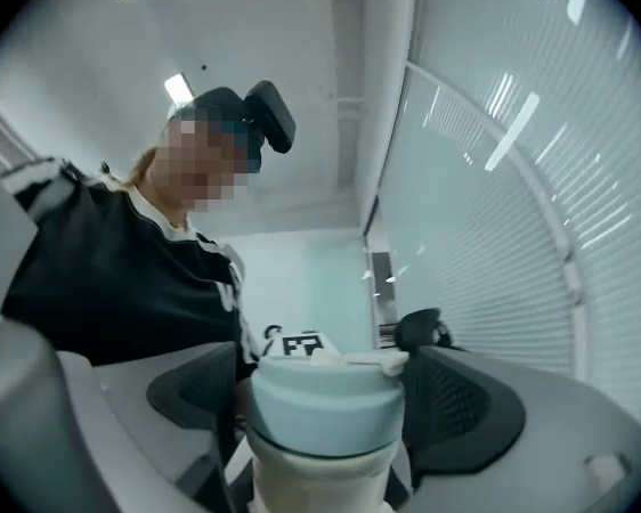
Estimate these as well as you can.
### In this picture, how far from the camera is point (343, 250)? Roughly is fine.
Point (343, 250) sits about 2.38 meters away.

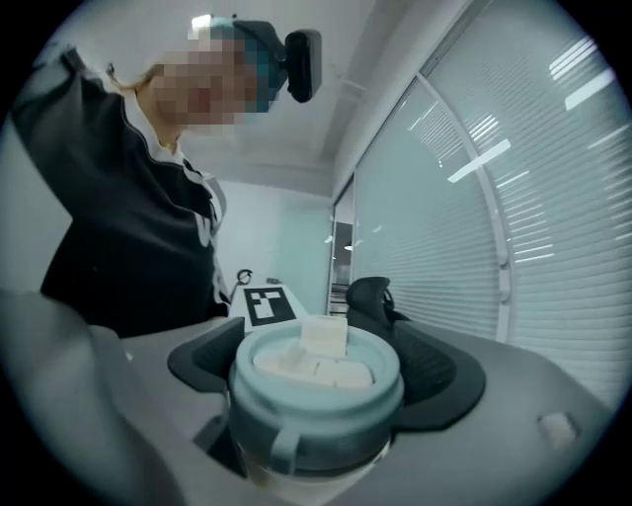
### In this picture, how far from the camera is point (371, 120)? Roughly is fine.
Point (371, 120) sits about 1.11 meters away.

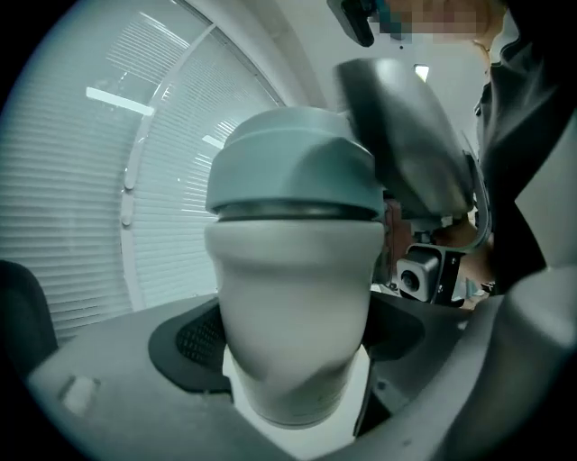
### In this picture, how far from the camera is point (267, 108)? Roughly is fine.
Point (267, 108) sits about 0.89 meters away.

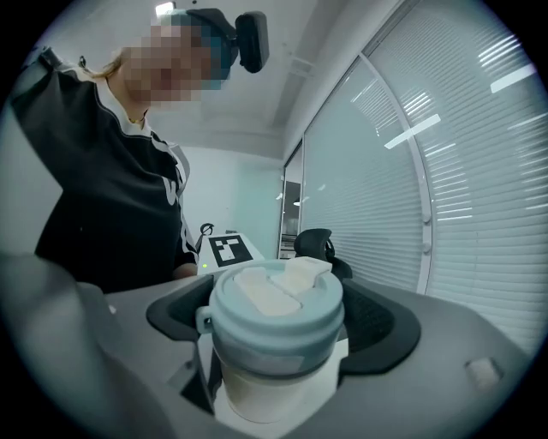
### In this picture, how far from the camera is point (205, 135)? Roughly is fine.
Point (205, 135) sits about 2.06 meters away.

